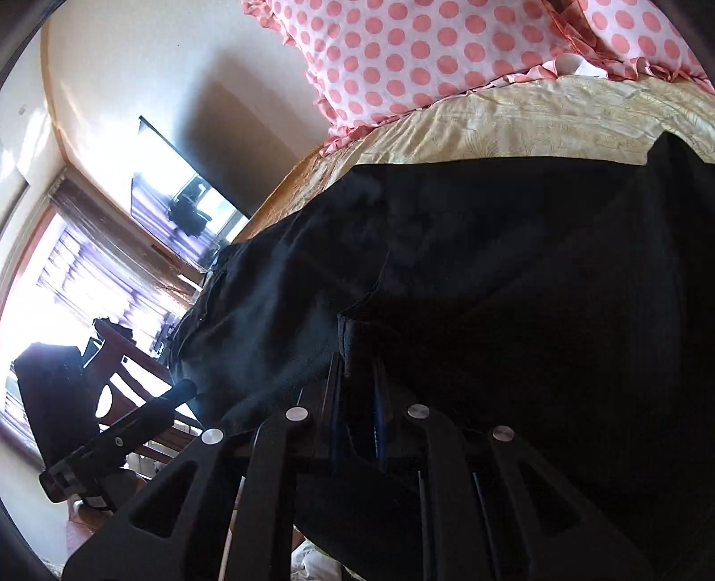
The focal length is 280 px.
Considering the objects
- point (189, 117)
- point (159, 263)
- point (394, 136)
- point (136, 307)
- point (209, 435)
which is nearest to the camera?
point (209, 435)

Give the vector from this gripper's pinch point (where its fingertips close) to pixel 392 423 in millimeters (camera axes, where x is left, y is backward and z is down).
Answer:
(-9, 57, 2)

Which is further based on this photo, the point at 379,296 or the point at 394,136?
the point at 394,136

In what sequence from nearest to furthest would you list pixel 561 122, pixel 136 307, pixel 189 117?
pixel 561 122
pixel 189 117
pixel 136 307

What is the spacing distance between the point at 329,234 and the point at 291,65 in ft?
1.777

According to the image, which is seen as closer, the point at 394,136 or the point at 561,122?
the point at 561,122

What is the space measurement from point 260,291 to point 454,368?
0.201m

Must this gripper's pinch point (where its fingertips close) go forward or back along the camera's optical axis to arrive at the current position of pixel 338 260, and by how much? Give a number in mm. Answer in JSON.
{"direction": "forward", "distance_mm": 71}

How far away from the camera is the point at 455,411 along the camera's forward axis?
3.89 inches

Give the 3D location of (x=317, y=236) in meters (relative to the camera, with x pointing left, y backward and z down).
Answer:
(0.033, -0.221, -0.044)

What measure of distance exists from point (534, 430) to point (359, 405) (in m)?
0.074

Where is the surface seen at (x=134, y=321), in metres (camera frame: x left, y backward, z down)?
(3.221, -2.974, 0.449)

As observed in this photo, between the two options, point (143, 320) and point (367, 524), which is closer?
point (367, 524)

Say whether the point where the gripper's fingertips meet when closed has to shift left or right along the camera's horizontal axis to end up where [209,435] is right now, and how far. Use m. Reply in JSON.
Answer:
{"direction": "left", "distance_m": 0.043}

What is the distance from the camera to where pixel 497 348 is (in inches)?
4.16

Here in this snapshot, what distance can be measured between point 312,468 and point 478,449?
0.153 ft

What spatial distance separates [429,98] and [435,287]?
13.08 inches

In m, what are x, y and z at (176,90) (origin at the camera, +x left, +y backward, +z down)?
(0.585, -0.561, -0.643)

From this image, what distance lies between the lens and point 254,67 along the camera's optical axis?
0.477m

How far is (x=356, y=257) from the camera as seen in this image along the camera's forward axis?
194 mm

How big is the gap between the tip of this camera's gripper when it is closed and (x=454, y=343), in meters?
0.046

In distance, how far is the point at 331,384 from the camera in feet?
0.301

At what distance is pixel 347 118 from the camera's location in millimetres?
422

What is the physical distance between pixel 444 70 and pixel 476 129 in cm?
14.3

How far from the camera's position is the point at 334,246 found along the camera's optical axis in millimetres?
207

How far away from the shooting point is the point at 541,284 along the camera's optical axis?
0.346ft

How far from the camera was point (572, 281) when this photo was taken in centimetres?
9.6
